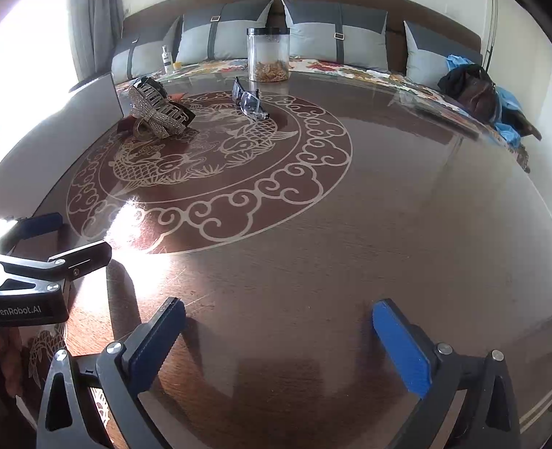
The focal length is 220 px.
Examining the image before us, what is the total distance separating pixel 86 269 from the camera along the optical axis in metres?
0.100

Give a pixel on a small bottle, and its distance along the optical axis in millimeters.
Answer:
(168,59), 804 millimeters

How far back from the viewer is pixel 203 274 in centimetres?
12.4

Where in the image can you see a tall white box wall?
[56, 131]

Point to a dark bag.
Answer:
[470,88]

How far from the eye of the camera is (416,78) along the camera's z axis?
2.724 feet

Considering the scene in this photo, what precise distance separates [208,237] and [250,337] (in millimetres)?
69

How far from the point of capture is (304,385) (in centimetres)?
8.6

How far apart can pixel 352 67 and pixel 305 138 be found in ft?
3.255

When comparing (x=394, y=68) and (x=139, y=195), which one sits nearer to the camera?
(x=139, y=195)

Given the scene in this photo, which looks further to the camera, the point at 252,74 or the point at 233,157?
the point at 252,74

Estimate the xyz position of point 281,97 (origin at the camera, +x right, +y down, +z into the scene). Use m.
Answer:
(0.009, -0.196, 0.304)

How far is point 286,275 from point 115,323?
0.364ft

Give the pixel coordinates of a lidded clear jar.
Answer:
[268, 55]

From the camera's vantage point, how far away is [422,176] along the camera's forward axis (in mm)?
186

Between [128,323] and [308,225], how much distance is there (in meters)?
0.131

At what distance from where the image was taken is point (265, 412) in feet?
0.251

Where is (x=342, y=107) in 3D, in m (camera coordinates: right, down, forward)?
(0.096, -0.173, 0.286)

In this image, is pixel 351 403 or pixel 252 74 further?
pixel 252 74

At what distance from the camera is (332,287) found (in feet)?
0.389

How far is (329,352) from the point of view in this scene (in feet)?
0.313

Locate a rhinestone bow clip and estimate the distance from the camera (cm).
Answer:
(154, 106), 20.0 cm
